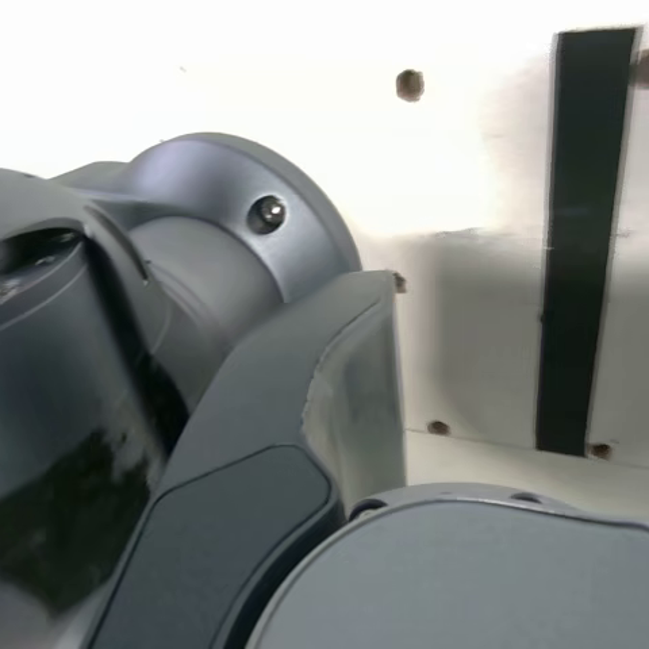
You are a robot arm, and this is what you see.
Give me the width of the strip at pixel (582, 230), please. 0.020 m, roughly.
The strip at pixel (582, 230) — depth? It's 0.161 m away.
